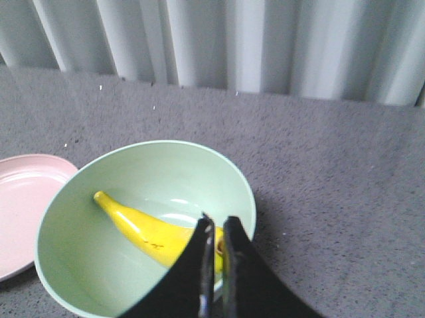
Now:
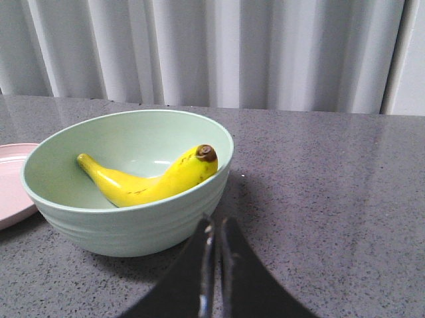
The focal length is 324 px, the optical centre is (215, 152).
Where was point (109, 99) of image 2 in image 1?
[119, 74]
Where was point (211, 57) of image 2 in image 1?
[230, 35]
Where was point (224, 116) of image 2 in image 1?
[243, 107]
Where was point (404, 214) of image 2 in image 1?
out of view
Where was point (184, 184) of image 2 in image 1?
hidden
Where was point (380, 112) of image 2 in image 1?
[417, 104]
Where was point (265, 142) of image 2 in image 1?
[287, 149]
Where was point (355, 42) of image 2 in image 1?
[400, 27]
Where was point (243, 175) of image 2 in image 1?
[262, 199]
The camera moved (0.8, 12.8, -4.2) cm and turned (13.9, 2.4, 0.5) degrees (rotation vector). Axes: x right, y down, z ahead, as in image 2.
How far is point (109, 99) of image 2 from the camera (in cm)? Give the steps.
Same point in image 1: (119, 74)
Lens distortion: small
Corrected for the turn = (119, 74) rotated by (-13.9, -2.4, -0.5) degrees = (107, 154)
Disparity in y = 154 - 99 = 55 px
Pixels from centre = 154 - 152 = 2 px
Depth = (focal length * move down - pixels from centre * move ahead) / disparity = (324 * 12.8 - 2 * (-4.2)) / 55 = (4147.2 - (-8.4)) / 55 = 4155.6 / 55 = 75.6 cm
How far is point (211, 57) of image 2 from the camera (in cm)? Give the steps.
Same point in image 1: (230, 35)
Lens distortion: small
Corrected for the turn = (230, 35) rotated by (-13.9, -2.4, -0.5) degrees = (215, 118)
Disparity in y = 118 - 57 = 61 px
Pixels from centre = 118 - 152 = -34 px
Depth = (focal length * move down - pixels from centre * move ahead) / disparity = (324 * 12.8 - (-34) * (-4.2)) / 61 = (4147.2 - 142.8) / 61 = 4004.4 / 61 = 65.6 cm
